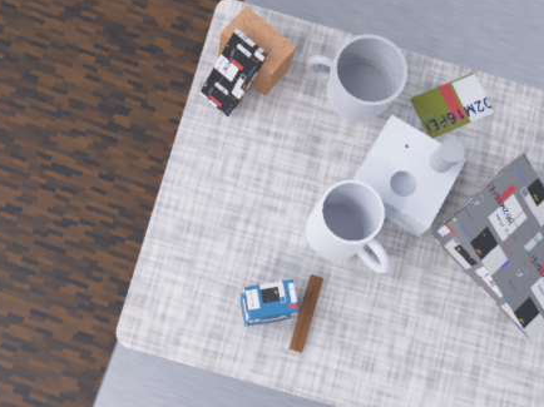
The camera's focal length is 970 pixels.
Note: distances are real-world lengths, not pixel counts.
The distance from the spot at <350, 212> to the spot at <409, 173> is 8.0 cm.
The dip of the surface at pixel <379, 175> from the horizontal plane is 0°.
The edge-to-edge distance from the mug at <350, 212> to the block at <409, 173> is 0.9 cm.
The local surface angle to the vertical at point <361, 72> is 89°.
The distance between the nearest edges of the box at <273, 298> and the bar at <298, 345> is 0.8 cm.
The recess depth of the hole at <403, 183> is 1.9 cm.
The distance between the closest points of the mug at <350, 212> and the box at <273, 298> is 5.5 cm.
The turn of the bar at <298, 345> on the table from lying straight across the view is 73°.
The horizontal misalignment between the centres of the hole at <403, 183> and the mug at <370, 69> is 12.6 cm.
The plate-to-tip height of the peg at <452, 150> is 4.4 cm.
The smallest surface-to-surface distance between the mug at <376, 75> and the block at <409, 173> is 1.1 cm.
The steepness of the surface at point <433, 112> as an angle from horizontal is 0°.
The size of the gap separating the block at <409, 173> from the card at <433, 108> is 1.8 cm.
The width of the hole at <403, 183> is 2.9 cm.
